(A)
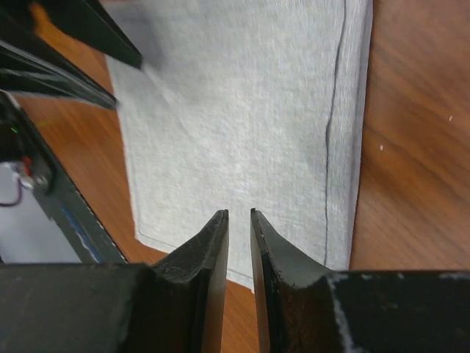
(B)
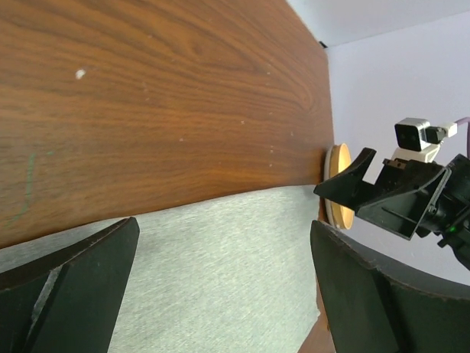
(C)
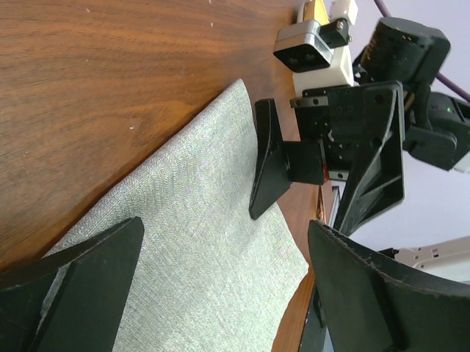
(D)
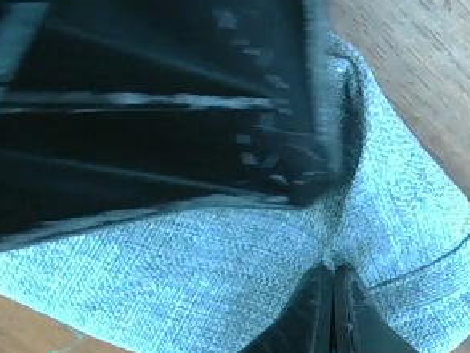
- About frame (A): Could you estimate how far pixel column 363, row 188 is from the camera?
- 0.191 meters
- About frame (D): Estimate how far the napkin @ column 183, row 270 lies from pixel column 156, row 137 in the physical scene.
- 0.053 meters
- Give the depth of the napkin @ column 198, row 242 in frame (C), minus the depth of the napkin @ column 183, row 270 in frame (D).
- 0.058 meters
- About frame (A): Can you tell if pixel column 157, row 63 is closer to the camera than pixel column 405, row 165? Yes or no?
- no
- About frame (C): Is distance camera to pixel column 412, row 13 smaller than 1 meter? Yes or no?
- yes
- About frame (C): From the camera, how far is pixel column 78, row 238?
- 0.121 meters
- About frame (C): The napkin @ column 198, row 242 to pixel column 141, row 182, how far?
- 0.067 meters
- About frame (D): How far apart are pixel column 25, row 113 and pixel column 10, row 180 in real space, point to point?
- 0.009 meters
